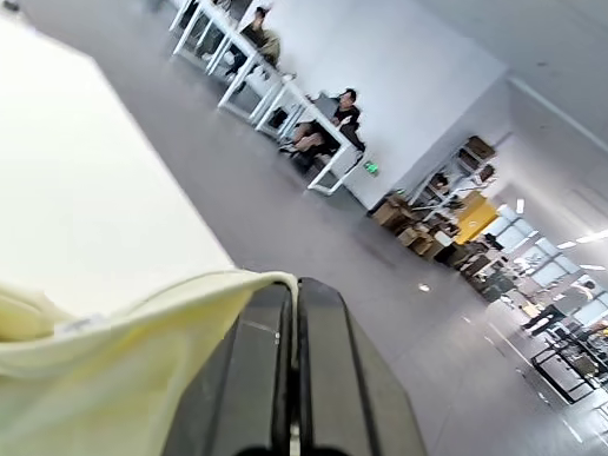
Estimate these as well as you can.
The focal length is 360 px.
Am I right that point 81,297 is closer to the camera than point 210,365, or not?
No.
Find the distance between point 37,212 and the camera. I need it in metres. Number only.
0.374
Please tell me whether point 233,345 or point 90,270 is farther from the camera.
point 90,270
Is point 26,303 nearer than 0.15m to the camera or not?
No.
